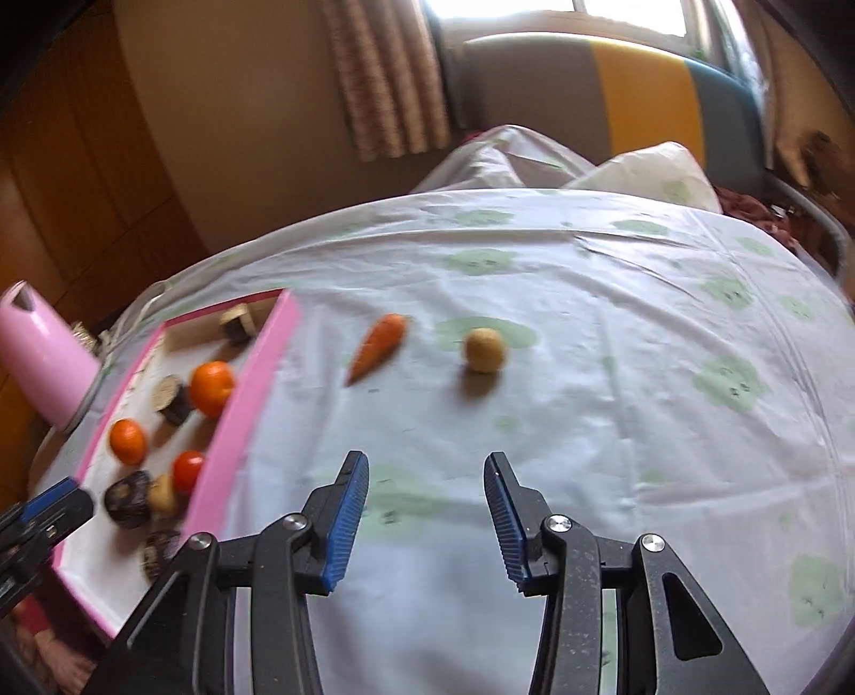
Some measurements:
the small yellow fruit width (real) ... 2.5 centimetres.
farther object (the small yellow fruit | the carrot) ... The carrot.
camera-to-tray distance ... 17.6 centimetres.
